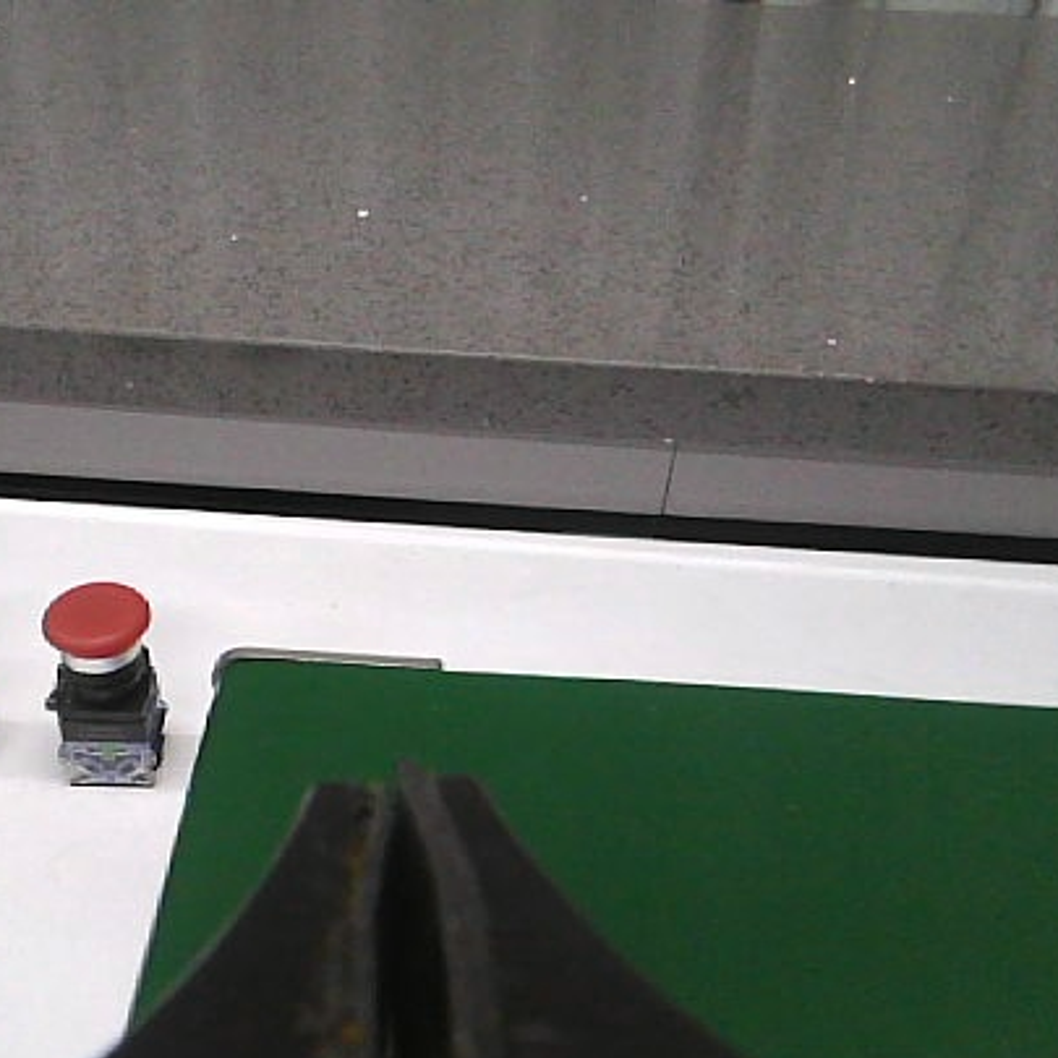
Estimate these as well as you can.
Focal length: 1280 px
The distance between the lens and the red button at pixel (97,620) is 46.0 cm.
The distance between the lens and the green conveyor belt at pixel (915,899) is 37.4 cm.
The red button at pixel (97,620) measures 3.8 cm across.
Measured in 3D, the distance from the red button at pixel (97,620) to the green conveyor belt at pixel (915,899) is 28.1 cm.
